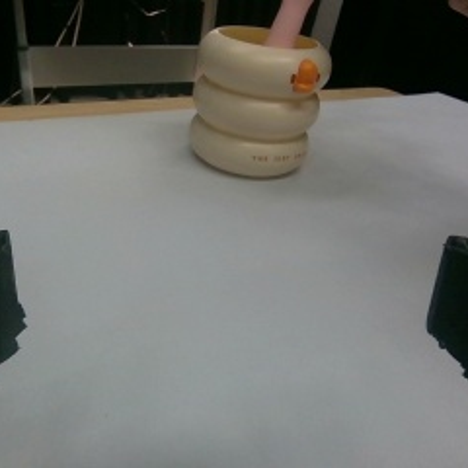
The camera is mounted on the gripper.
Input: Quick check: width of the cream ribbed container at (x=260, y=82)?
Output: around 0.09 m
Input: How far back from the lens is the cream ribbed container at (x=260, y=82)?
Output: around 0.30 m
